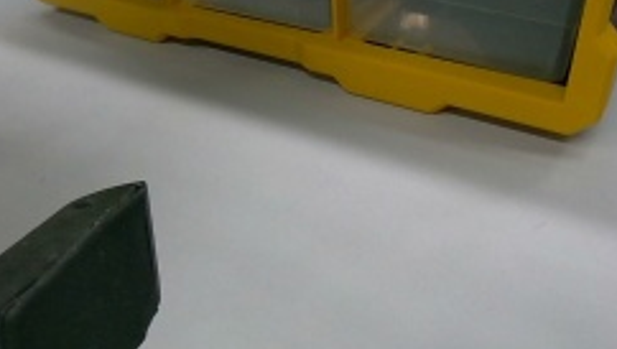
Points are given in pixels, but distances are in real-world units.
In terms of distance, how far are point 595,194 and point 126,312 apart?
196 mm

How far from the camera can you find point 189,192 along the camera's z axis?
0.244m

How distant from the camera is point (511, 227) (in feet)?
0.681

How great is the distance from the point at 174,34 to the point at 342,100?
0.127 metres

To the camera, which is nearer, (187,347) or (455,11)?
(187,347)

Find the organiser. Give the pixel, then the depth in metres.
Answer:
(434, 85), 0.261 metres

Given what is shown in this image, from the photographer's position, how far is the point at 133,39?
372 millimetres

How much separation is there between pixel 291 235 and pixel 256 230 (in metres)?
0.015

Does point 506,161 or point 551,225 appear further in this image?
point 506,161

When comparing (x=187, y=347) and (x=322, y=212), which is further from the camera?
(x=322, y=212)

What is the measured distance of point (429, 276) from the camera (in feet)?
0.637

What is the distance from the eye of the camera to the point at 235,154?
0.261m

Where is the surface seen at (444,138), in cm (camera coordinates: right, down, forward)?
(6.5, -1.7, 25.6)

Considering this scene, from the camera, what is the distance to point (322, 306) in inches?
7.44

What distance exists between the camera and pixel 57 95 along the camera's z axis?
0.321m

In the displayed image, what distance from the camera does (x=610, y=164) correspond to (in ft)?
0.757

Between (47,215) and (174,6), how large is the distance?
0.162 meters

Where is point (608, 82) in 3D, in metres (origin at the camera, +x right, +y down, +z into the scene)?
(0.127, -0.039, 0.223)
